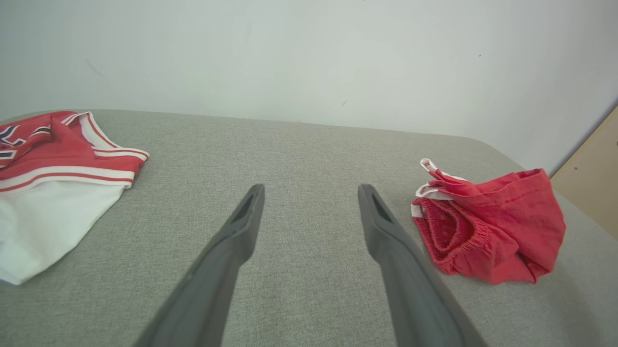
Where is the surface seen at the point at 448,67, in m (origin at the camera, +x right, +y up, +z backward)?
(0.393, 0.280, -0.651)

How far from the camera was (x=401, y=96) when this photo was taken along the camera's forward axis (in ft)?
2.197

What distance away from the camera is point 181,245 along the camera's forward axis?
0.204 metres

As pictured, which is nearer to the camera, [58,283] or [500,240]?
[58,283]

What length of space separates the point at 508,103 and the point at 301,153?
0.846m

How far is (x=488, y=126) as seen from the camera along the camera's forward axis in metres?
0.829

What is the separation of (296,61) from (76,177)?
0.461 metres

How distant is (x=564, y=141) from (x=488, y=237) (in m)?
1.290

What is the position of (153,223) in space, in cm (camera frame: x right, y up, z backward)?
(-14.2, -5.2, -21.4)

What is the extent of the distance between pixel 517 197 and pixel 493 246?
55 mm

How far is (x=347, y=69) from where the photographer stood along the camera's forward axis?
1.923 ft

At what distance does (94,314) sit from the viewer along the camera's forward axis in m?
0.155

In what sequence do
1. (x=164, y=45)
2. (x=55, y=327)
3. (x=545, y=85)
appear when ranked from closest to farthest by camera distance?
1. (x=55, y=327)
2. (x=164, y=45)
3. (x=545, y=85)

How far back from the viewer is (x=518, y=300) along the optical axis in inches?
9.59

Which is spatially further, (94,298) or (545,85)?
(545,85)

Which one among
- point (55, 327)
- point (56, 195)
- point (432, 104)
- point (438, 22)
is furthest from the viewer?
point (432, 104)

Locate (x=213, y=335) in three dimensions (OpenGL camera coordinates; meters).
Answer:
(-0.025, -0.044, -0.061)

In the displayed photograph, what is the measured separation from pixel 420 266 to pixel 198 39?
0.562 meters

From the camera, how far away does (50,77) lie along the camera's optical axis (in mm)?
447

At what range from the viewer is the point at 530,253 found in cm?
23.7

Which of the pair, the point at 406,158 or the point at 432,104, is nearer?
the point at 406,158

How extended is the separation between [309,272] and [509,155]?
1.135 m

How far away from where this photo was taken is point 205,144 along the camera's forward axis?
32.8cm
